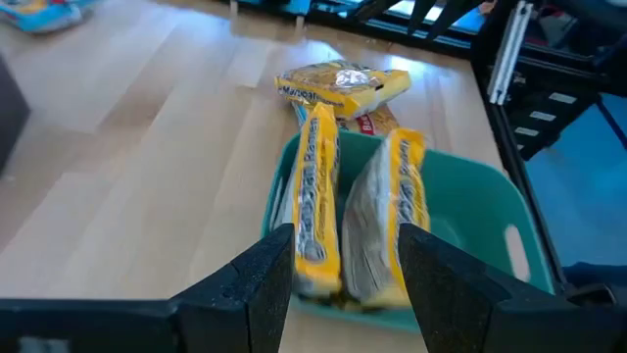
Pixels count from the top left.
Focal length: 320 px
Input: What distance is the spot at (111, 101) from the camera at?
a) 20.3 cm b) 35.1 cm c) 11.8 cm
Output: b
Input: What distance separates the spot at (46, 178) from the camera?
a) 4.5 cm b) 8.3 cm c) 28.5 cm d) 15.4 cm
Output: c
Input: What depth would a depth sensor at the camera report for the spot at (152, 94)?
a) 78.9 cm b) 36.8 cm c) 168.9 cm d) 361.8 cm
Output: b
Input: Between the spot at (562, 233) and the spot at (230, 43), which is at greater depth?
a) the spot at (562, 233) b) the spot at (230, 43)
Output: a
